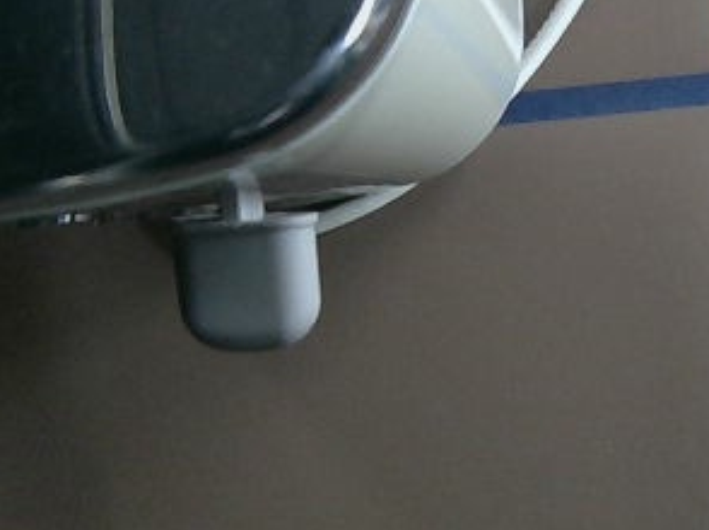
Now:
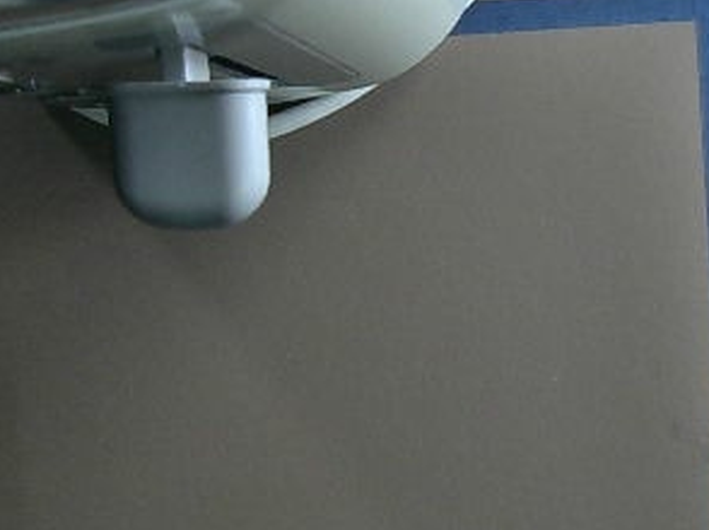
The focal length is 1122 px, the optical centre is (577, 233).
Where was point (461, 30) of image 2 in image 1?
[505, 122]
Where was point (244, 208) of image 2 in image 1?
[298, 332]
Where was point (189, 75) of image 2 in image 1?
[244, 216]
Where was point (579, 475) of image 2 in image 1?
out of view
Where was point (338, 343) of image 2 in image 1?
[400, 421]
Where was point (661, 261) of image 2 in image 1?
[706, 335]
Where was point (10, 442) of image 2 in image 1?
[100, 519]
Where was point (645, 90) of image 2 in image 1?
[684, 171]
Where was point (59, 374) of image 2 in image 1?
[142, 455]
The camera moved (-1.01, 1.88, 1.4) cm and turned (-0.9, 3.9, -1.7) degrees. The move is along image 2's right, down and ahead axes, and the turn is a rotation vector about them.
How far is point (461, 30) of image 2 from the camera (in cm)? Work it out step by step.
Match in image 1: (505, 122)
Lens distortion: small
Corrected for the turn = (505, 122) rotated by (0.9, -3.9, 1.7) degrees = (431, 100)
Parallax in y = 100 - 30 = 70 px
Pixels from centre = 100 - 233 = -133 px
Depth = (focal length * move down - pixels from centre * move ahead) / parallax = (1122 * 1.88 - (-133) * 1.4) / 70 = (2109.36 - (-186.2)) / 70 = 2295.56 / 70 = 32.8 cm
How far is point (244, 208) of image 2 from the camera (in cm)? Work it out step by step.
Match in image 1: (298, 332)
Lens distortion: small
Corrected for the turn = (298, 332) rotated by (0.9, -3.9, 1.7) degrees = (213, 306)
Parallax in y = 306 - 208 = 98 px
Pixels from centre = 306 - 233 = 73 px
Depth = (focal length * move down - pixels from centre * move ahead) / parallax = (1122 * 1.88 - 73 * 1.4) / 98 = (2109.36 - 102.2) / 98 = 2007.16 / 98 = 20.5 cm
